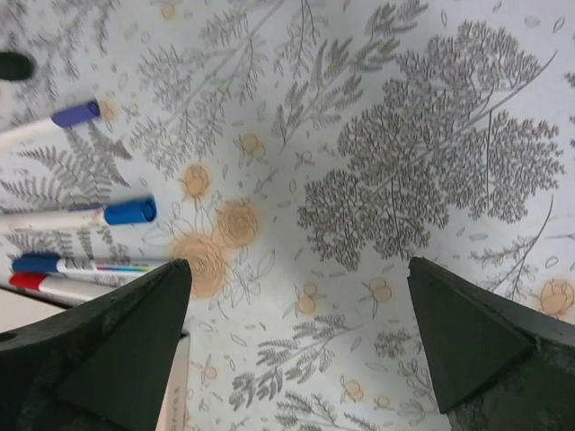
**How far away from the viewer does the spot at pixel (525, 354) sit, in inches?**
2.8in

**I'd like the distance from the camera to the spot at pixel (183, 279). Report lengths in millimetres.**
145mm

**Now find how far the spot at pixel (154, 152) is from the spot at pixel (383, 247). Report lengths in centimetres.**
16.0cm

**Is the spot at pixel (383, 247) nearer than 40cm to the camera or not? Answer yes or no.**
yes

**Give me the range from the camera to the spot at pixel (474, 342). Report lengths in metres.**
0.092m

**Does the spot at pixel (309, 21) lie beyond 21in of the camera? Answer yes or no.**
no

